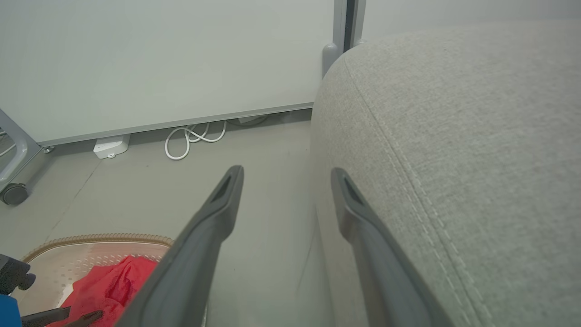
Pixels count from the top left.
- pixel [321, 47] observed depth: 22 in
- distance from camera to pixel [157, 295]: 2 in
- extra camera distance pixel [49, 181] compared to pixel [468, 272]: 22 in
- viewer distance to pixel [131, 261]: 13 in
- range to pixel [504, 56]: 7 in
